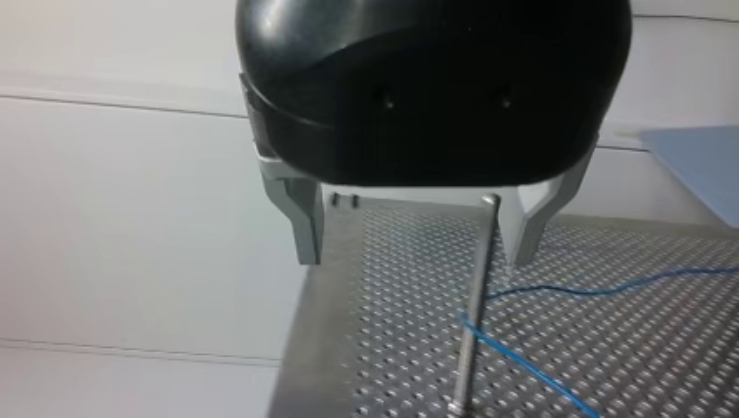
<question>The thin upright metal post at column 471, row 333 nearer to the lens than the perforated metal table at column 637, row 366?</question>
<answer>Yes</answer>
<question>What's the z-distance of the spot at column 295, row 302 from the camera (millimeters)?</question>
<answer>1425 mm</answer>
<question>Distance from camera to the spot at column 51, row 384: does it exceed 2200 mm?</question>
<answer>No</answer>
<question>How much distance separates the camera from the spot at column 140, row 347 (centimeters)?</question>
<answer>146.7 cm</answer>
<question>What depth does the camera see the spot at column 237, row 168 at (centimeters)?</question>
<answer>126.4 cm</answer>
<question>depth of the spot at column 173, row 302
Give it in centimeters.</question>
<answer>141.6 cm</answer>
